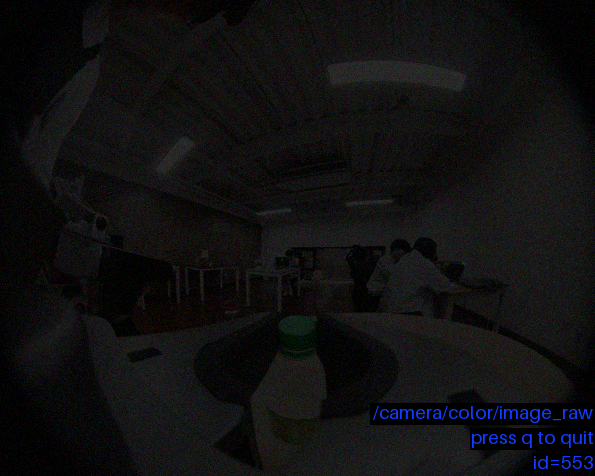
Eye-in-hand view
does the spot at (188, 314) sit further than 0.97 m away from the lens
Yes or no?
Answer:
yes
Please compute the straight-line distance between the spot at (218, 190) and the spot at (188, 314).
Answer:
approx. 3.36 m
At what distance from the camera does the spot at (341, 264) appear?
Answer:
approx. 4.87 m
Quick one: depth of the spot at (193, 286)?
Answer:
approx. 2.92 m
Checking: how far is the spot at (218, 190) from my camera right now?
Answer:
approx. 3.73 m
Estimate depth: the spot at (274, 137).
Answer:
approx. 1.91 m
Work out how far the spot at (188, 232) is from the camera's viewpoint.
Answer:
approx. 2.99 m
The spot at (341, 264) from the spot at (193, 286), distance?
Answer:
approx. 4.58 m
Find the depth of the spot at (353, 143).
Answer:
approx. 2.15 m
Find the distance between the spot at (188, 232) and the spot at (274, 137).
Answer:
approx. 2.97 m
